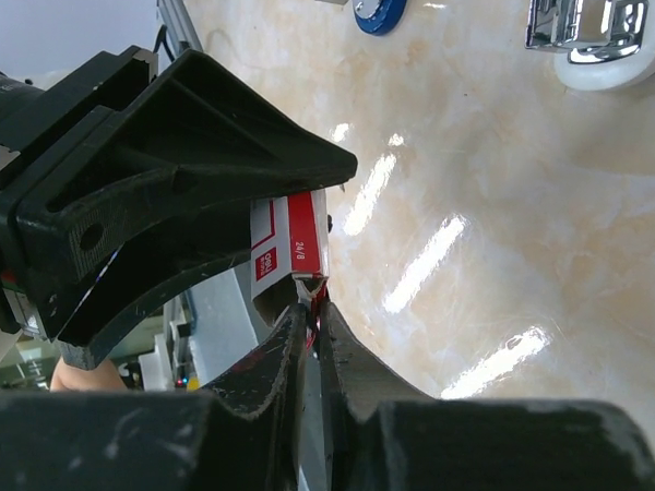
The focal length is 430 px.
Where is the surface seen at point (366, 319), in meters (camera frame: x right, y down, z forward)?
(0.024, 0.047, 0.270)

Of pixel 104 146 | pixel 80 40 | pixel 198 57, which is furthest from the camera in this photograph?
pixel 80 40

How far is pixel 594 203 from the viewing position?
5.36 inches

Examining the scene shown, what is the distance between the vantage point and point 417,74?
0.20m

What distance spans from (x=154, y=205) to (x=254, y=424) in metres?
0.10

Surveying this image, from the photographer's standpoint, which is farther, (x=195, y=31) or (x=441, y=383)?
(x=195, y=31)

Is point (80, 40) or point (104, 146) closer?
point (104, 146)

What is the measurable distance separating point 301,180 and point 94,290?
0.277 feet

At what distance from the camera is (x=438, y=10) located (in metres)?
0.18

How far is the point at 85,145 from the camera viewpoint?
114mm

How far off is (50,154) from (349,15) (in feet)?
0.62

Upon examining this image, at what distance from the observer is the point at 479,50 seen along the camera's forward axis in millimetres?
167

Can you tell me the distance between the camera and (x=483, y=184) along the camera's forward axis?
0.573 ft

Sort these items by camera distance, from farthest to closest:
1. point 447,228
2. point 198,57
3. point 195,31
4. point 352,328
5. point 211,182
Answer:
point 195,31
point 352,328
point 447,228
point 198,57
point 211,182

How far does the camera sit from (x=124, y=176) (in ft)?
0.40

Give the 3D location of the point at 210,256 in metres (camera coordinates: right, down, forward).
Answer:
(-0.047, 0.005, 0.173)

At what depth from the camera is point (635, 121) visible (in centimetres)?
12.3

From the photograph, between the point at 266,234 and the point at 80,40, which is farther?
the point at 80,40

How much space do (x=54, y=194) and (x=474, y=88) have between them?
5.99 inches

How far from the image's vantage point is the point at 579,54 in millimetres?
124

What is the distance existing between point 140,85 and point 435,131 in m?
0.12

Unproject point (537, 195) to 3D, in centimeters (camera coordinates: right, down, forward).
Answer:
(7.5, -1.8, 15.3)

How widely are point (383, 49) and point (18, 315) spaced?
7.71 inches
